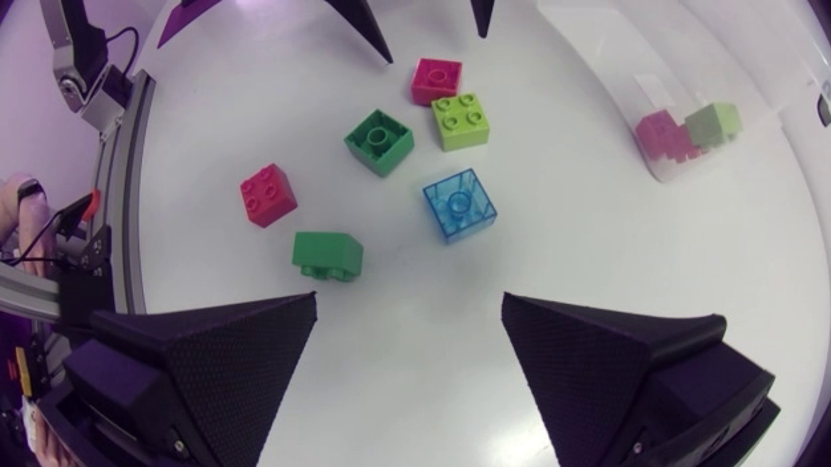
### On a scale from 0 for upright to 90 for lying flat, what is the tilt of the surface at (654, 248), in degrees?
approximately 90°

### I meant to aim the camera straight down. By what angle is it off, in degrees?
approximately 17°

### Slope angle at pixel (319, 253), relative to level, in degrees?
approximately 0°

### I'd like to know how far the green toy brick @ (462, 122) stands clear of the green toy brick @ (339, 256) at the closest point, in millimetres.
approximately 81 millimeters

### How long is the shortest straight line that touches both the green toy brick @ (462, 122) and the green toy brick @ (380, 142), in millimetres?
approximately 17 millimeters

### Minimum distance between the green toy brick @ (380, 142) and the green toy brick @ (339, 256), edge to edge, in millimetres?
approximately 44 millimeters

